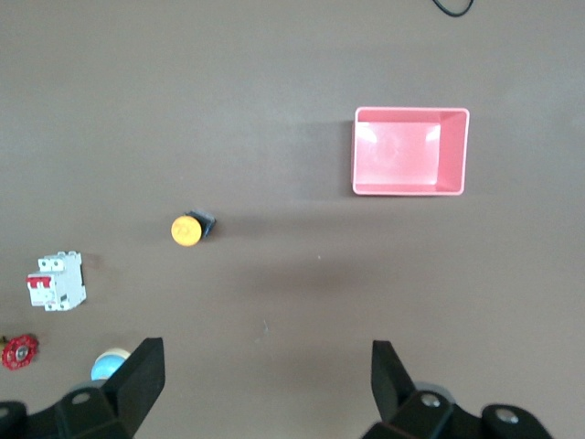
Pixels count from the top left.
Prompt: Next, the distance between the surface at (404, 300) and the surface at (255, 404). Reply in plain English.
Response: Straight-line distance, the surface at (404, 300) to the surface at (255, 404): 30.0 cm.

Prompt: Could you figure out which of the surface at (445, 18) and the surface at (255, 404) is farther away? Use a full sentence.
Response: Of the surface at (445, 18) and the surface at (255, 404), the one with the larger depth is the surface at (255, 404).

Prompt: How far is the surface at (404, 300) from me, looking through this camera? Use a full sentence.
Response: Seen from the camera, the surface at (404, 300) lies at a depth of 55.6 cm.

Prompt: What distance is the surface at (118, 151) from the camera at? Use a full sentence.
Response: Looking through the camera, the surface at (118, 151) is about 51.9 cm away.

Prompt: What is the distance between the camera and the surface at (426, 105)? Use a full sentence.
Response: The depth of the surface at (426, 105) is 51.0 cm.

Prompt: Tell me the distance from the viewpoint to the surface at (393, 206). Use a full sentence.
Response: In camera coordinates, the surface at (393, 206) has a depth of 53.3 cm.

Prompt: Give an estimate of the distance between the surface at (426, 105) and the surface at (118, 151). Use a full sentence.
Response: A straight line from the surface at (426, 105) to the surface at (118, 151) would be 45.6 cm long.

Prompt: Guess how far the surface at (426, 136) is from the lens. Use a full sentence.
Response: The distance between the lens and the surface at (426, 136) is 51.5 cm.

